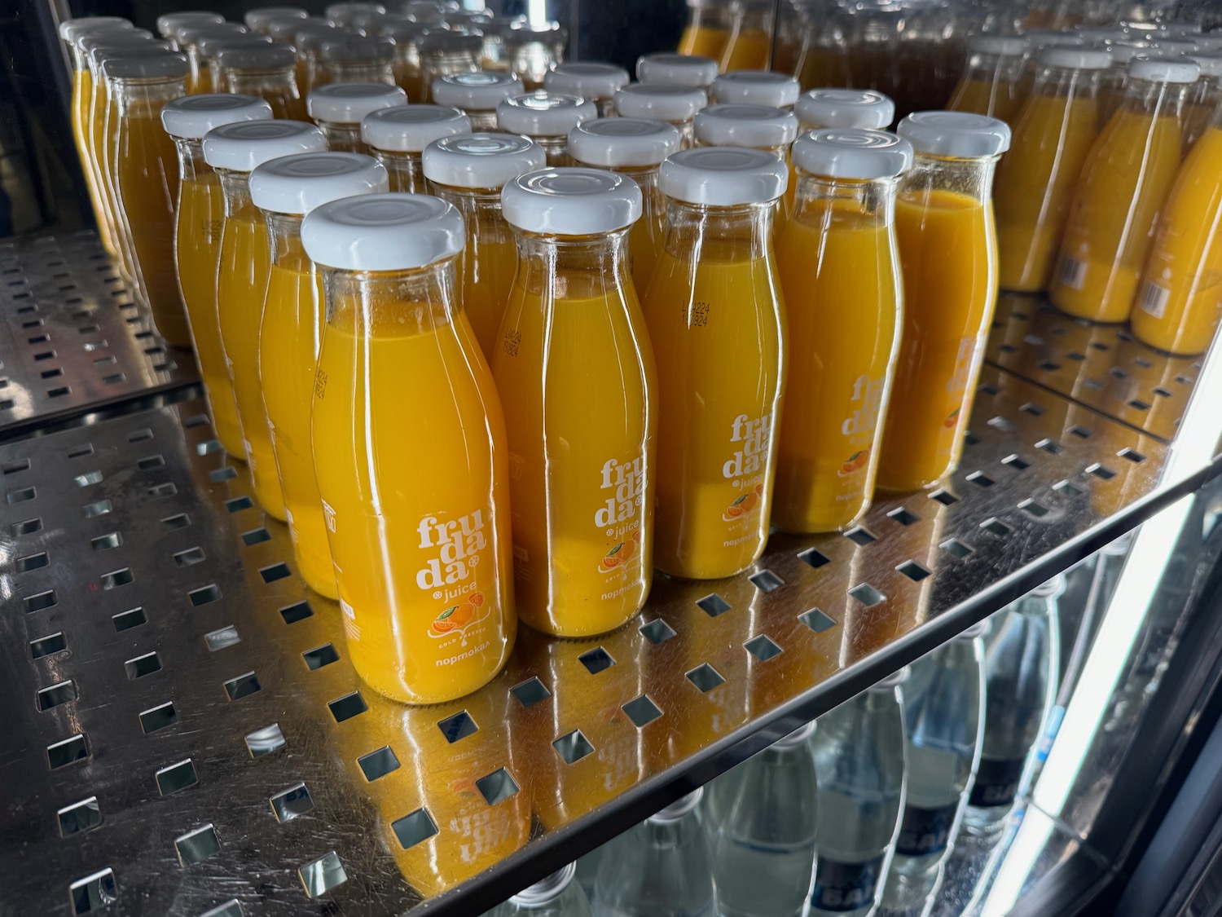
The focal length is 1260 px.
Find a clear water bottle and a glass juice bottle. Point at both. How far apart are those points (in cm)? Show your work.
Clear water bottle: pixel (1014, 701), depth ≈ 82.8 cm
Glass juice bottle: pixel (371, 451), depth ≈ 38.7 cm
Difference in the image plane ≈ 37.6 cm
Depth difference = 82.8 - 38.7 = 44.1 cm
Distance = sqrt(difference in the image plane^2 + depth difference^2) = sqrt(37.6^2 + 44.1^2) = 58.0 cm
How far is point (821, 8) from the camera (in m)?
0.790
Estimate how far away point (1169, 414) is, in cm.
62.8
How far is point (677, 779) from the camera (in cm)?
42.4
